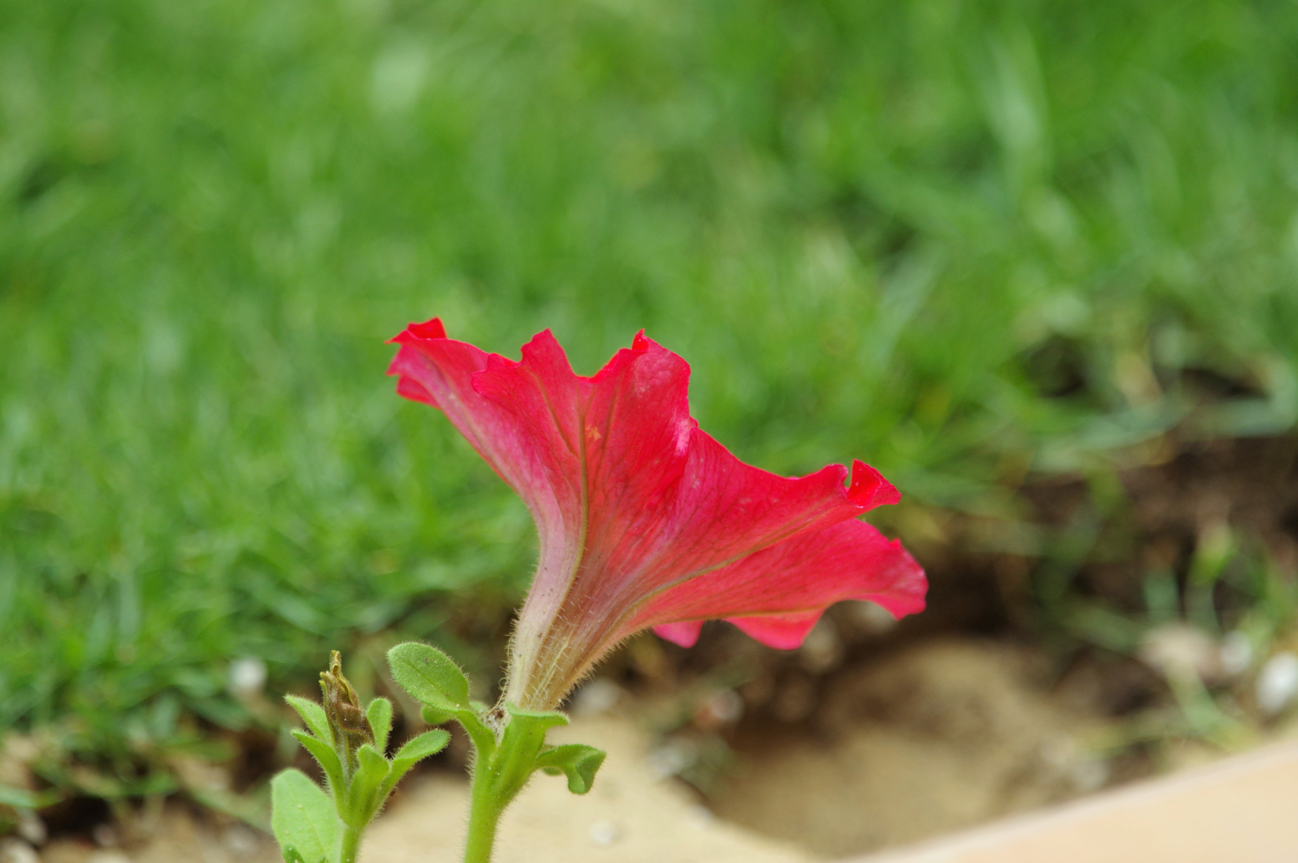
Prompt: how far away is the hairy flower tube at pixel (649, 509) from the camera in this shot
(Unit: millimeters) Number only.
Response: 216

Prompt: Camera-to-green leaf at pixel (430, 677) range (millimeters)? Number only.
Response: 210

Prompt: Where along the depth axis is the flower bud at pixel (344, 714), counting from the camera (millimeters)? Number only.
Response: 209

